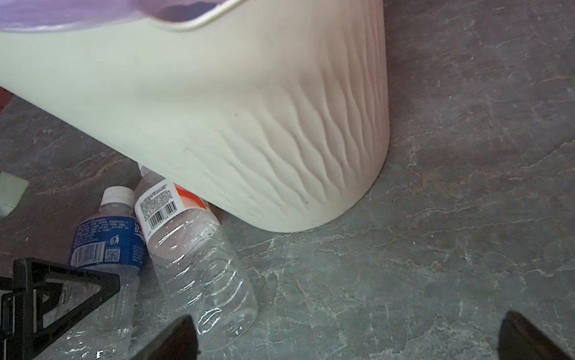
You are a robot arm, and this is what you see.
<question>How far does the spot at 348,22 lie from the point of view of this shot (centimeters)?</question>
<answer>16.1 centimeters.</answer>
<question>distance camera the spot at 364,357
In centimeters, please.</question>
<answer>26.9 centimeters.</answer>
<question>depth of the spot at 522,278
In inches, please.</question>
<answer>9.5 inches.</answer>
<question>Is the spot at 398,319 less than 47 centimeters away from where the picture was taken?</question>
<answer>Yes.</answer>
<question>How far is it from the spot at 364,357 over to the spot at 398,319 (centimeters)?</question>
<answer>4.0 centimeters.</answer>
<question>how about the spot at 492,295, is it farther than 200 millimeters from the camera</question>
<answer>Yes.</answer>
